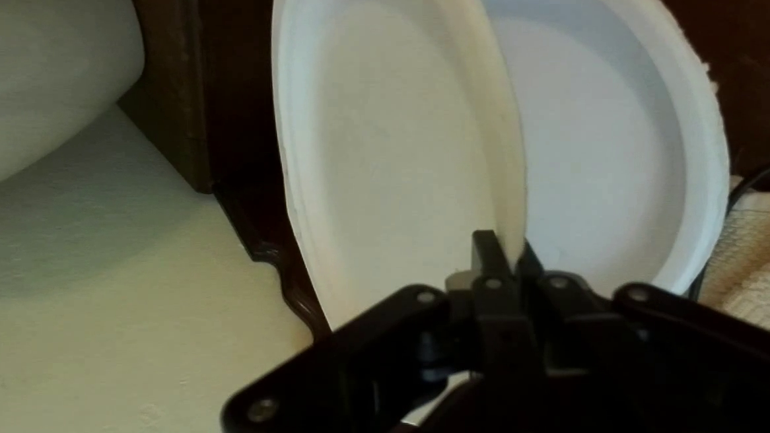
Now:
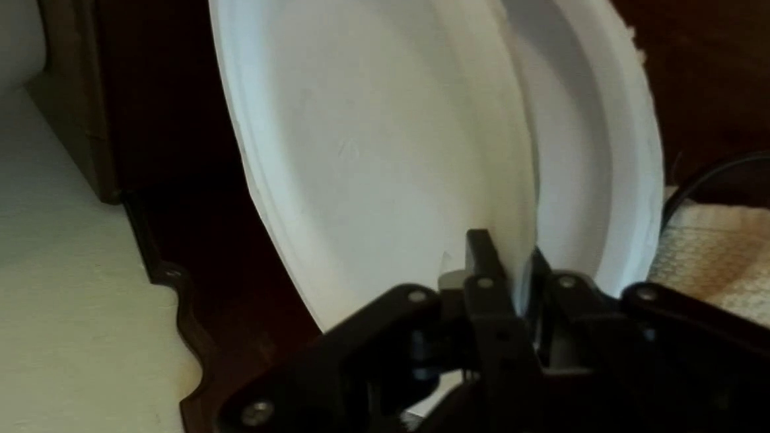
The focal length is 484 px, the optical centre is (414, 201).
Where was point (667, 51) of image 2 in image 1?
[734, 67]
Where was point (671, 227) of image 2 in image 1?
[734, 210]
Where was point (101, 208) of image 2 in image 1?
[197, 198]
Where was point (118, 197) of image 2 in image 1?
[211, 187]
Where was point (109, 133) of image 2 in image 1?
[207, 134]
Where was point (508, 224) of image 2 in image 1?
moved
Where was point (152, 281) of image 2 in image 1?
[253, 259]
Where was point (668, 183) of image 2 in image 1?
[729, 172]
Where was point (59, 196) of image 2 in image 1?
[158, 189]
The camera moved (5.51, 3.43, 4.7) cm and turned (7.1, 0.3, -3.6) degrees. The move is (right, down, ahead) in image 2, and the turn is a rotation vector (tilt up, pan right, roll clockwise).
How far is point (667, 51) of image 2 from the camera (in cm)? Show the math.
In image 1: (734, 67)
Lens distortion: small
Corrected for the turn = (734, 67) rotated by (-7.1, -0.3, 3.6) degrees = (729, 150)
Disparity in y = 150 - 51 = 99 px
Pixels from centre = 150 - 201 = -51 px
Depth = (focal length · move down - pixels from centre · move ahead) / disparity = (484 · 3.43 - (-51) · 4.7) / 99 = (1660.12 - (-239.7)) / 99 = 1899.82 / 99 = 19.2 cm
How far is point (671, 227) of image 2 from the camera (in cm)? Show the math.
In image 1: (734, 210)
Lens distortion: small
Corrected for the turn = (734, 210) rotated by (-7.1, -0.3, 3.6) degrees = (731, 291)
Disparity in y = 291 - 227 = 64 px
Pixels from centre = 291 - 201 = 90 px
Depth = (focal length · move down - pixels from centre · move ahead) / disparity = (484 · 3.43 - 90 · 4.7) / 64 = (1660.12 - 423) / 64 = 1237.12 / 64 = 19.3 cm
